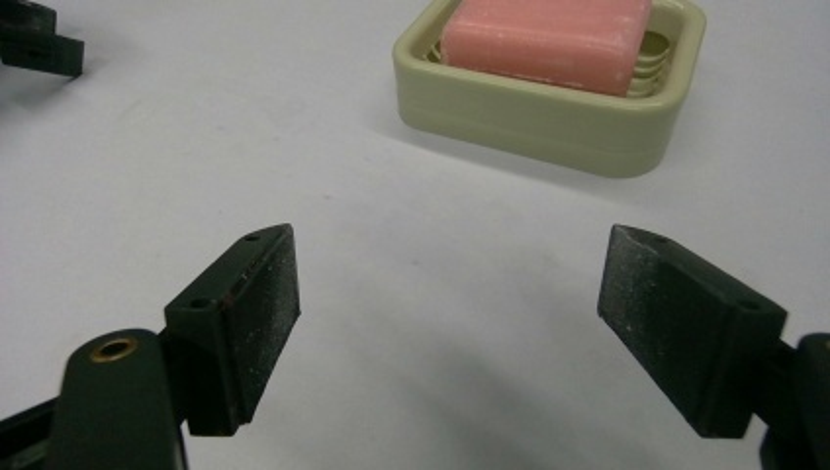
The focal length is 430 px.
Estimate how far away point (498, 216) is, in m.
0.170
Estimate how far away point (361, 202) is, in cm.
18.4
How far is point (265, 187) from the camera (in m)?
0.197
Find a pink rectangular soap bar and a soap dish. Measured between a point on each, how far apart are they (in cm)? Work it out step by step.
Pink rectangular soap bar: pixel (562, 44), depth ~ 16.0 cm
Soap dish: pixel (596, 132), depth ~ 16.2 cm
Gap across the image ~ 3.6 cm
Depth gap = 16.2 - 16.0 = 0.2 cm
Total distance = sqrt(gap across the image**2 + depth gap**2) = sqrt(3.6**2 + 0.2**2) = 3.6 cm
